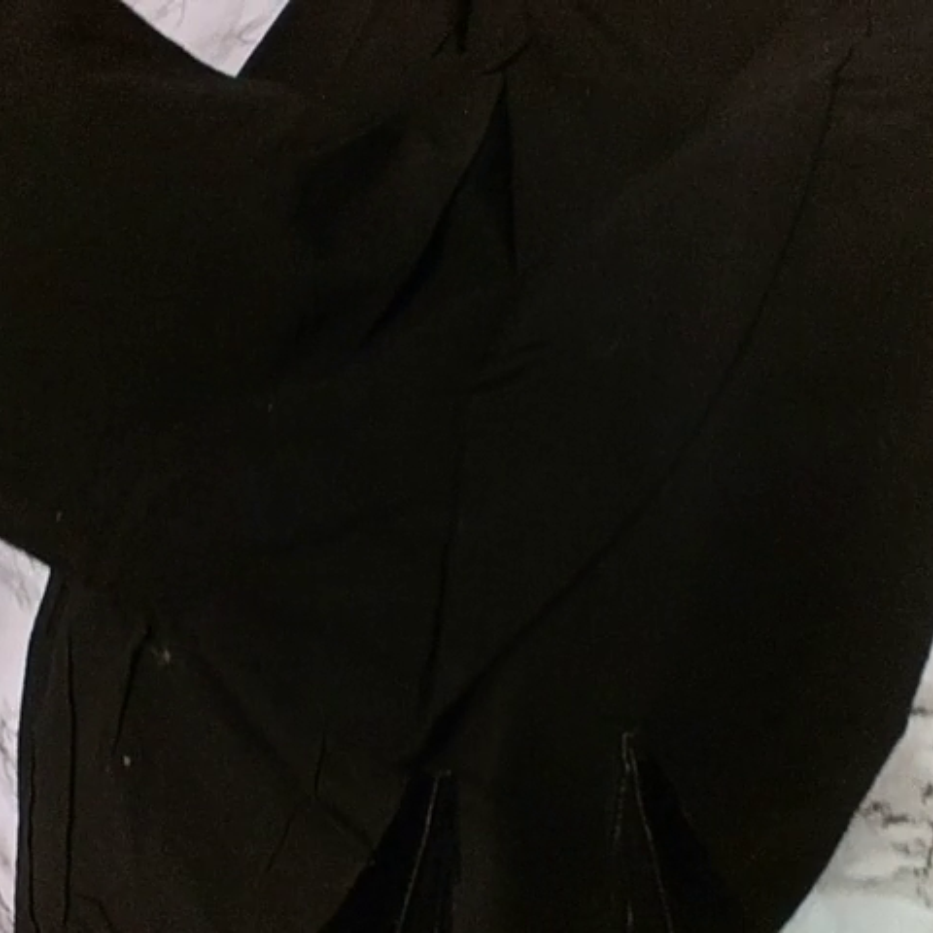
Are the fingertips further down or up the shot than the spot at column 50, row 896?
The fingertips are further up in the shot.
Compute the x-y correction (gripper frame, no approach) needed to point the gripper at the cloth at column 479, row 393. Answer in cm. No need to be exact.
Go 1 centimeter to the left and 3 centimeters up.
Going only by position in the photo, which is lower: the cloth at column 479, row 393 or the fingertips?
The fingertips are lower in the photo.
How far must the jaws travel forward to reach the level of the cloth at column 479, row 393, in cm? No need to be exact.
About 8 centimeters, forward only.
